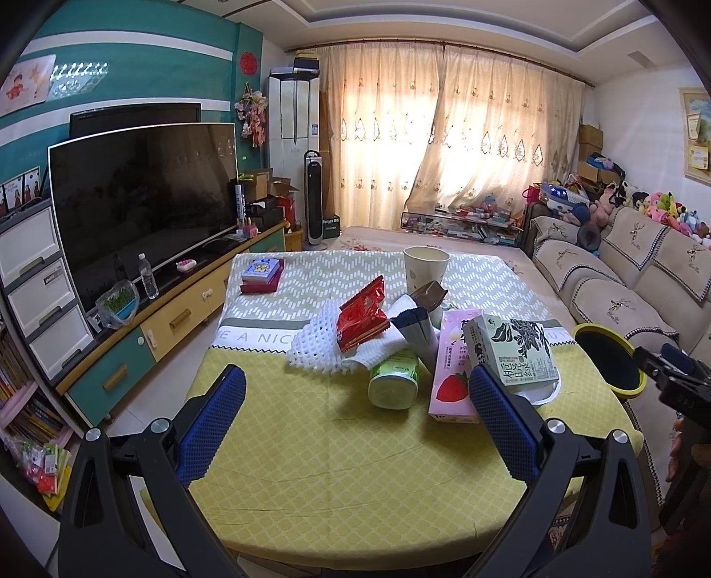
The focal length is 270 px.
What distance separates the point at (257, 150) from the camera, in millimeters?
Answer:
Around 2272 mm.
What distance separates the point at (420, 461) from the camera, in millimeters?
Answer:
Around 220 mm.
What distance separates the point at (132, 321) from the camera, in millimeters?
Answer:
Around 931 mm.
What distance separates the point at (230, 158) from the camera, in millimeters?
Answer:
Around 1736 mm.
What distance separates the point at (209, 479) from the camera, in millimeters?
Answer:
Around 186 mm.
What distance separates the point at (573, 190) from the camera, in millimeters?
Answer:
Around 1978 mm.
